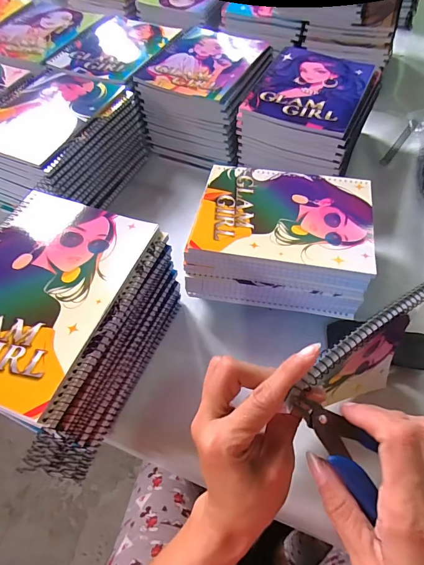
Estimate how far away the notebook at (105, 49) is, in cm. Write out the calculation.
Endpoints: (46, 63), (180, 30)
Actual span ≈ 23.5 cm
Apparent span = √((180 - 46)² + (63 - 30)²) = 138 px
Focal length ≈ 360 px
Distance = focal length · actual span / apparent span = 360 · 23.5 / 138 = 61.3 cm
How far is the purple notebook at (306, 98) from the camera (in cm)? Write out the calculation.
Endpoints: (237, 121), (374, 67)
Actual span ≈ 21.7 cm
Apparent span = √((374 - 237)² + (121 - 67)²) = 147 px
Distance = focal length · actual span / apparent span = 360 · 21.7 / 147 = 53.1 cm
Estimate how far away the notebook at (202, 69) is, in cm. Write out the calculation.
Endpoints: (134, 79), (270, 49)
Actual span ≈ 22.8 cm
Apparent span = √((270 - 134)² + (79 - 49)²) = 139 px
Distance = focal length · actual span / apparent span = 360 · 22.8 / 139 = 59.1 cm
